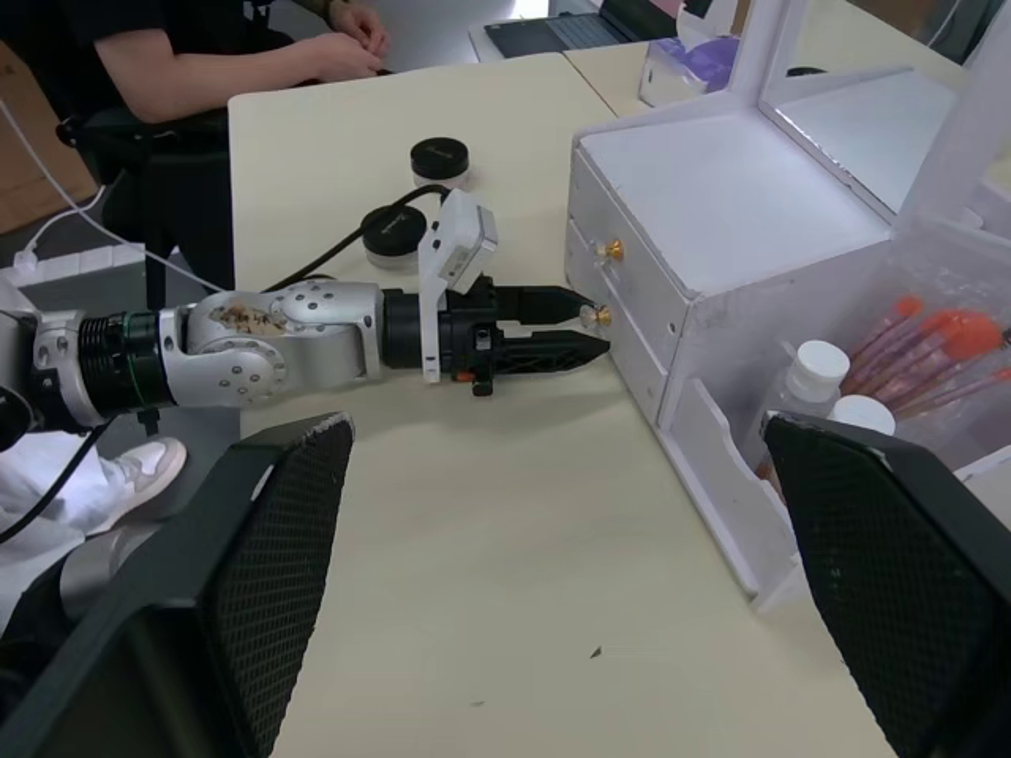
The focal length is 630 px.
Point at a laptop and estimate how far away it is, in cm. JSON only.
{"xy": [571, 30], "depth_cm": 118.5}
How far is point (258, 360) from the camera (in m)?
0.330
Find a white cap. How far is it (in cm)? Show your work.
Position in the image: (858, 411)
Edge pixels: (835, 404), (894, 420)
Span in pixels = sqrt((894 - 835)**2 + (420 - 404)**2) = 61 px
Actual span ~ 2.3 cm
Distance from the camera = focal length * actual span / span in pixels = 630 * 2.3 / 61 = 23.8 cm
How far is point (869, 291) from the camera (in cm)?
32.0
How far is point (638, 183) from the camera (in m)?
0.347
